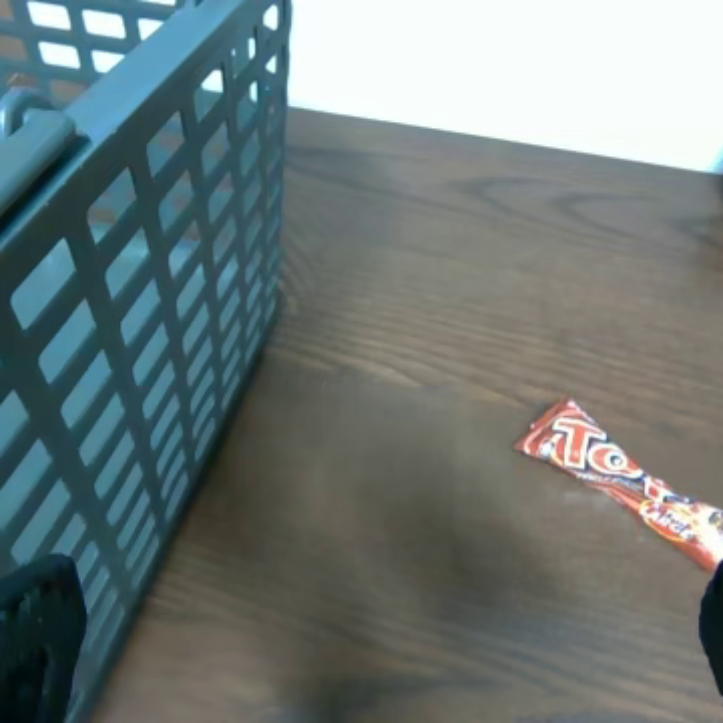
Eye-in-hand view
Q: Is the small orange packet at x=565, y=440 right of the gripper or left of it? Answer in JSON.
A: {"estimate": "right"}
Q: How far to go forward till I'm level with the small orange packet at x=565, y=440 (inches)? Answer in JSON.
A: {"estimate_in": 11.0}
